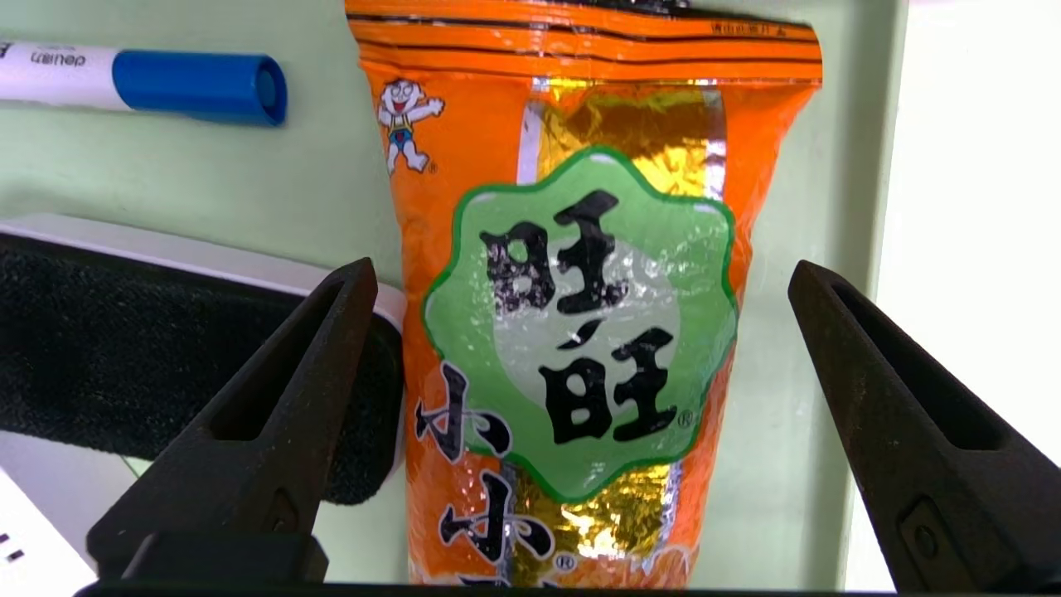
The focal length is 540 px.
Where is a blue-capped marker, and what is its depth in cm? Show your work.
Location: (219, 88)
Opposite edges: (141, 109), (144, 51)
Apparent size = √((144 - 141)² + (109 - 51)²) = 58 px
True size ≈ 1.4 cm
Distance from the camera = focal length · true size / apparent size = 540 · 1.4 / 58 = 13.0 cm
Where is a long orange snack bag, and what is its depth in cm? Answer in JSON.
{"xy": [583, 121], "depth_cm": 11.4}
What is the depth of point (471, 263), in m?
0.116
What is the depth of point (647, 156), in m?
0.112
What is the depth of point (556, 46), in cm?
11.8
